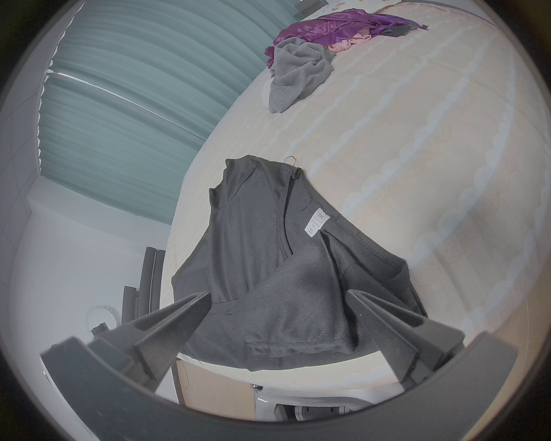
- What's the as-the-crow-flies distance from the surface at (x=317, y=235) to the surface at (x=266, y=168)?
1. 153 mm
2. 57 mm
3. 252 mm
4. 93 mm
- 1. 153 mm
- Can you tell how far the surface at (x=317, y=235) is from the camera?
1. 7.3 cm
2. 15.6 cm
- 2. 15.6 cm
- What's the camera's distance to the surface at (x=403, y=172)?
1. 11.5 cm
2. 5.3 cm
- 1. 11.5 cm
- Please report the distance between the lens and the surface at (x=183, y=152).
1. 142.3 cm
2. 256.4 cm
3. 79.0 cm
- 1. 142.3 cm
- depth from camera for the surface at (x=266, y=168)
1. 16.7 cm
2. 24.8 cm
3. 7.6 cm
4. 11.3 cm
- 2. 24.8 cm
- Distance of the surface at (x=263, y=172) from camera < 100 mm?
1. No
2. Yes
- 1. No
